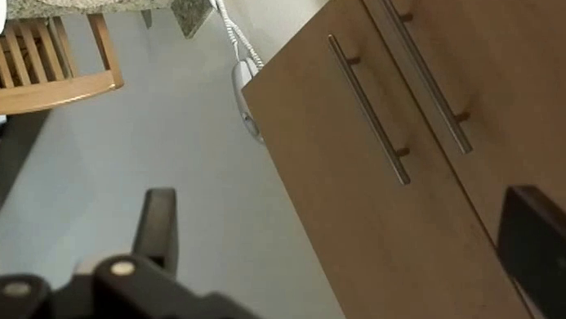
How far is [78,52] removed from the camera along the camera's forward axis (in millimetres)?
1734

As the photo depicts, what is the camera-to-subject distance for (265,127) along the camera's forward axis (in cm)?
90.6

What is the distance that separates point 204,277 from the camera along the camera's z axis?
178.1cm

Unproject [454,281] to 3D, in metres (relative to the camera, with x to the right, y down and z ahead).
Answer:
(0.196, 0.141, 0.713)

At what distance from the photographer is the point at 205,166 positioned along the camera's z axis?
5.374 ft

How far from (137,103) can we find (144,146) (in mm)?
138

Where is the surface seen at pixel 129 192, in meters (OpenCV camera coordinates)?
(-0.532, 0.115, 2.032)

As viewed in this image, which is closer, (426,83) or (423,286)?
(426,83)

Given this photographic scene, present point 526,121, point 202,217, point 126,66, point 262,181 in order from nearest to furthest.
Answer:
point 526,121, point 262,181, point 202,217, point 126,66

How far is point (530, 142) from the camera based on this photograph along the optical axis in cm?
61.5

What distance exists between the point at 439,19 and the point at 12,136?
266.4 cm

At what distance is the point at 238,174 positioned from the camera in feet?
5.038

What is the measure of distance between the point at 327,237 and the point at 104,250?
5.410 ft

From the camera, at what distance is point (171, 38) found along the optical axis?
1613 millimetres

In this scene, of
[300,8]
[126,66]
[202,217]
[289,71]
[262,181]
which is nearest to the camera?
[289,71]

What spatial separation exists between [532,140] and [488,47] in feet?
0.337

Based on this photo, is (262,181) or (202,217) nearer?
(262,181)

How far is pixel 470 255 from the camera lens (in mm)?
691

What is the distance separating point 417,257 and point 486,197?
0.126 meters

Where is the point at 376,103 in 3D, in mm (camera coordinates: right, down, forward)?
(112, -68, 739)

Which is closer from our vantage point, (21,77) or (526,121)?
(526,121)

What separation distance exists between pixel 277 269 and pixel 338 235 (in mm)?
699

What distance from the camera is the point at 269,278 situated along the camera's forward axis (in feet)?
5.057
